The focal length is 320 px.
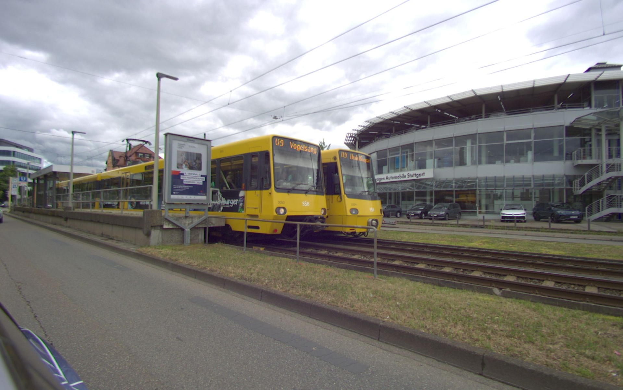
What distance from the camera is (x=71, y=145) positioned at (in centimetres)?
1722

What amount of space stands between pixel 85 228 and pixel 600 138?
39182 mm

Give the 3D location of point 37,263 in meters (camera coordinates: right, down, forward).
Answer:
(-6.49, 1.62, 7.80)

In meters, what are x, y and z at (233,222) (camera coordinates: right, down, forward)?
(-2.43, 0.93, 10.74)

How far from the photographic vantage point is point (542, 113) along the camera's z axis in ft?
98.5

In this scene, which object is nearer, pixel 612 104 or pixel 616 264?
pixel 616 264

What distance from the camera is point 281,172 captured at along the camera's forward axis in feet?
39.0

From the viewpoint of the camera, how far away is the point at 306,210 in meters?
10.6

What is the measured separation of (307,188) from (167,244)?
15.1ft

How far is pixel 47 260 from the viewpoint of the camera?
8120 millimetres

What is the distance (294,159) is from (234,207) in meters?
2.53

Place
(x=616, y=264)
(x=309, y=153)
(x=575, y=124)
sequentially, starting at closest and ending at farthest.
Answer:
(x=616, y=264) → (x=309, y=153) → (x=575, y=124)

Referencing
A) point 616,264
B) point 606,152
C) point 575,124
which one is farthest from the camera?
point 575,124

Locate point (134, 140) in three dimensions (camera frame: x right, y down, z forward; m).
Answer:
(-11.24, -3.39, 21.13)

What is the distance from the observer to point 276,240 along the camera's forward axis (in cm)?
1223

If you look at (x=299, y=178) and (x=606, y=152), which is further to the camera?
(x=606, y=152)

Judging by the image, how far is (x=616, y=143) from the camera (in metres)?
28.4

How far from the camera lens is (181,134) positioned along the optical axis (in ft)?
31.5

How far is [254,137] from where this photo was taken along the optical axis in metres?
10.3

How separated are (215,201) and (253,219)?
161 centimetres

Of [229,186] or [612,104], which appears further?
[612,104]

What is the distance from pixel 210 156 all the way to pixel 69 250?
5.11 metres

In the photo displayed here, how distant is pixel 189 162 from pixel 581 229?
2429 cm
